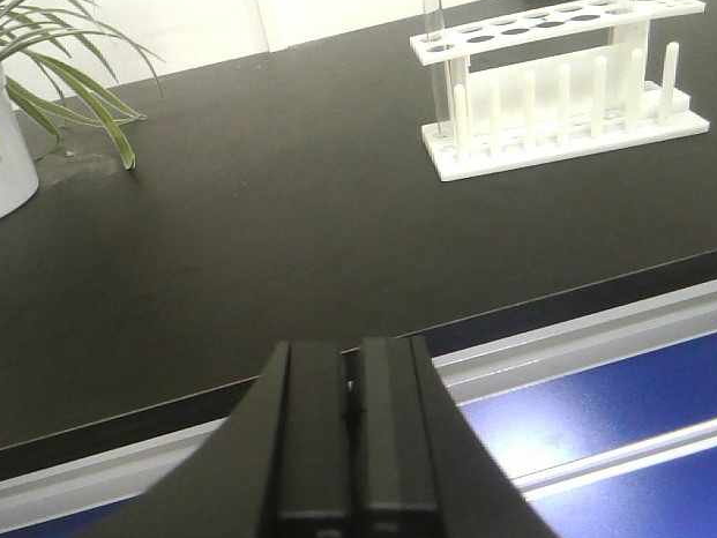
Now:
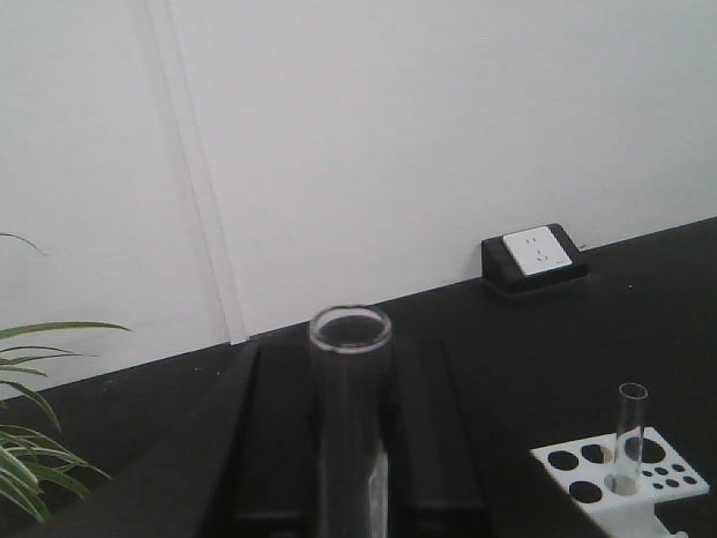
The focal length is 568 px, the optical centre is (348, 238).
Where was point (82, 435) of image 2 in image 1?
[141, 106]
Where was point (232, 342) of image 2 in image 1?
[271, 50]
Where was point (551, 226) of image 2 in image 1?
out of view
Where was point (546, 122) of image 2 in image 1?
out of view
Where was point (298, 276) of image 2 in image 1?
out of view
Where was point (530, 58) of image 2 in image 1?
out of view
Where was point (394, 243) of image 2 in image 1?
out of view
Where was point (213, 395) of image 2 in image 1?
on the gripper
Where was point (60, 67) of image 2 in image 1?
out of view
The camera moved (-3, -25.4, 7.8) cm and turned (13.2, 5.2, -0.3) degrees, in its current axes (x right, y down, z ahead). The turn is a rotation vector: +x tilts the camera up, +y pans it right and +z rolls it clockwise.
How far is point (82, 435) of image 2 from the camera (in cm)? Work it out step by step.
In image 1: (141, 106)
Lens distortion: small
With the camera's turn undone = (141, 106) rotated by (-13.2, -5.2, 0.3) degrees = (87, 236)
Disparity in y = 236 − 435 = -199 px
Pixels from centre = 236 − 238 = -2 px
Depth = (focal length × move down − pixels from centre × move ahead) / disparity = (568 × (-25.4) − (-2) × 7.8) / (-199) = (-14427.2 − (-15.6)) / (-199) = -14411.6 / (-199) = 72.4 cm
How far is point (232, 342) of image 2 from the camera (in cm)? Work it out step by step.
In image 1: (271, 50)
Lens distortion: small
With the camera's turn undone = (271, 50) rotated by (-13.2, -5.2, 0.3) degrees = (223, 185)
Disparity in y = 185 − 342 = -157 px
Pixels from centre = 185 − 238 = -53 px
Depth = (focal length × move down − pixels from centre × move ahead) / disparity = (568 × (-25.4) − (-53) × 7.8) / (-157) = (-14427.2 − (-413.4)) / (-157) = -14013.8 / (-157) = 89.3 cm
